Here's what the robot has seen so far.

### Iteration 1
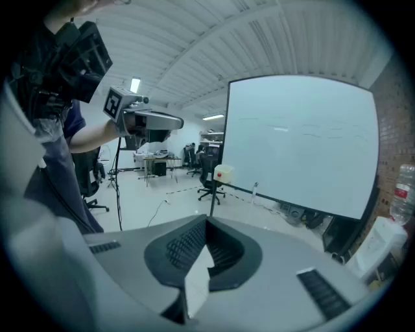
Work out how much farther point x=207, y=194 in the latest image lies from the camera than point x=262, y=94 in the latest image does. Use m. 1.81 metres

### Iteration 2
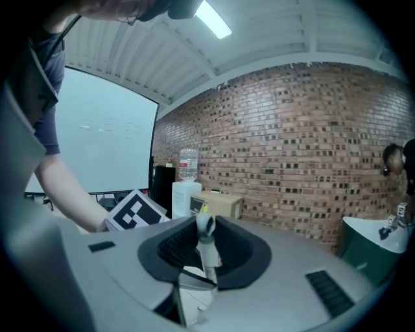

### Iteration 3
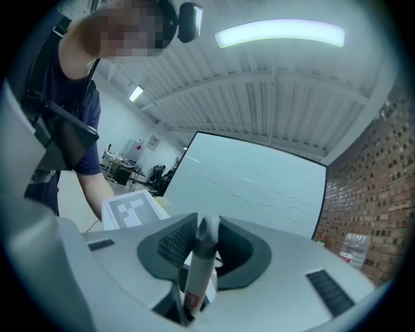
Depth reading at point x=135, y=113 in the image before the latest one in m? 0.71 metres
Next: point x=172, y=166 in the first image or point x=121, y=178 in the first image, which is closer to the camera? point x=121, y=178 in the first image
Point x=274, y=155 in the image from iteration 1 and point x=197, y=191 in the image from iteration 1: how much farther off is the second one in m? 1.98 metres
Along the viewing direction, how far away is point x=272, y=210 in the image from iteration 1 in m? 1.80 metres
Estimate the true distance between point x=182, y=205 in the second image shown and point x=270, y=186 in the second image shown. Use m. 1.04 metres
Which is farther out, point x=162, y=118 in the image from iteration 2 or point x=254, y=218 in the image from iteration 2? point x=162, y=118 in the image from iteration 2
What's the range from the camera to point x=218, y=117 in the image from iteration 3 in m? 2.49 metres
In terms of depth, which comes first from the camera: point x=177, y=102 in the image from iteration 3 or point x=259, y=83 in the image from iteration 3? point x=259, y=83 in the image from iteration 3
